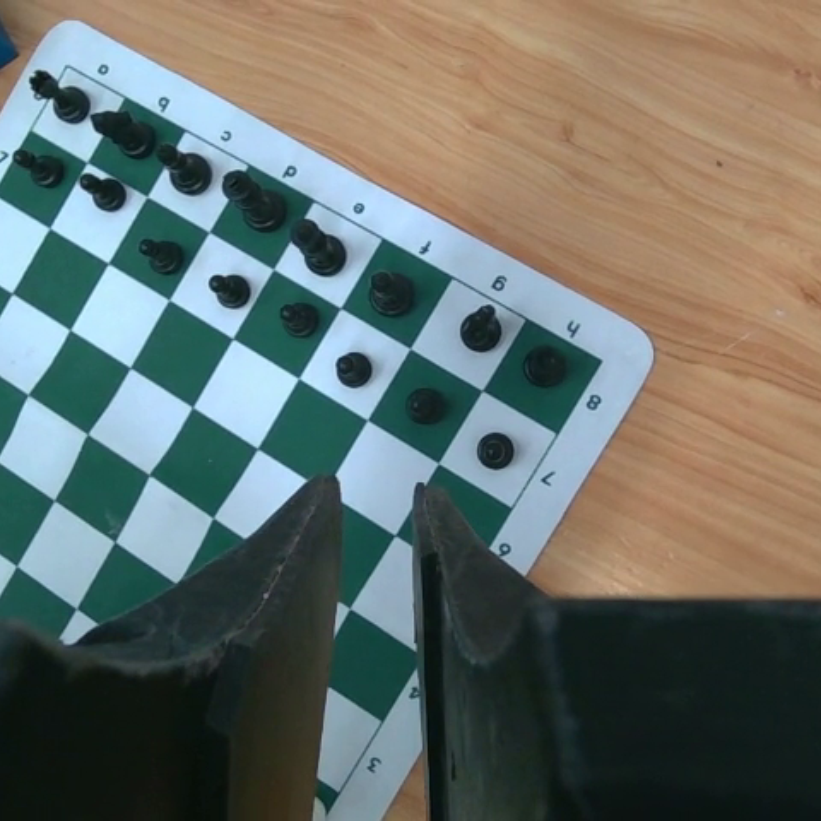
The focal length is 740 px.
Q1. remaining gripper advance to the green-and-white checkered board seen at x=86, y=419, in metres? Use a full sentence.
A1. The approach-axis offset between the TCP and the green-and-white checkered board seen at x=86, y=419 is 0.14 metres.

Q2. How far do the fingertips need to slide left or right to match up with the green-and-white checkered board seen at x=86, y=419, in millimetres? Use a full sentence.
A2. The lateral move that lines the hand up with the green-and-white checkered board seen at x=86, y=419 is 145 millimetres left.

